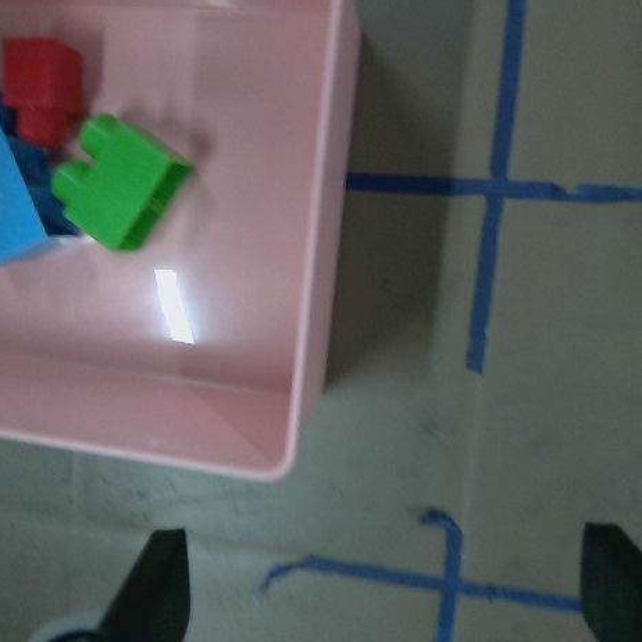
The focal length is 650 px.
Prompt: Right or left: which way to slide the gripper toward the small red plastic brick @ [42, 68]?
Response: left

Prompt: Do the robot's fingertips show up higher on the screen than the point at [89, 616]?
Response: yes

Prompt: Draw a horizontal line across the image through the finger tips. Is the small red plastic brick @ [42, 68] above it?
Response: yes

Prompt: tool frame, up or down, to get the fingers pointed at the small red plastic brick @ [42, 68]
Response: up

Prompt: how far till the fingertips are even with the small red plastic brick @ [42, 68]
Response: 217 mm

